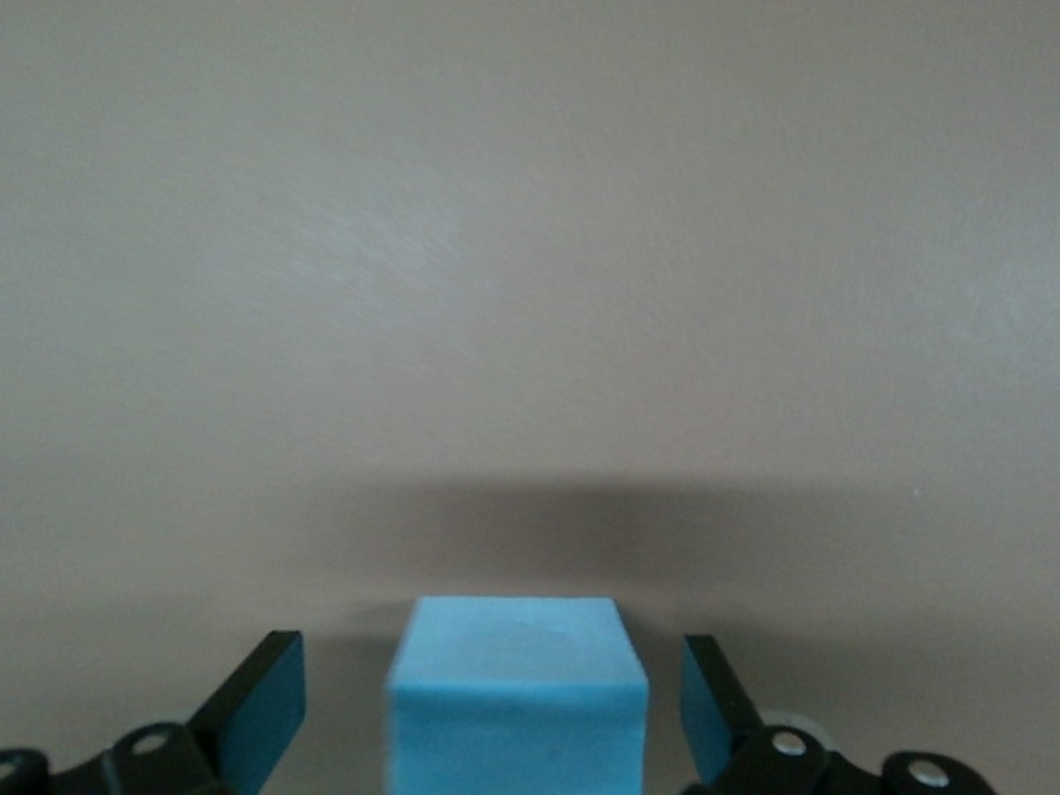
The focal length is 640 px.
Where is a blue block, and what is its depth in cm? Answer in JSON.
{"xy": [517, 696], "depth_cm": 13.4}
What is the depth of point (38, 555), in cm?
18.9
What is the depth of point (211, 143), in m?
0.181
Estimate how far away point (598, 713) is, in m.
0.134
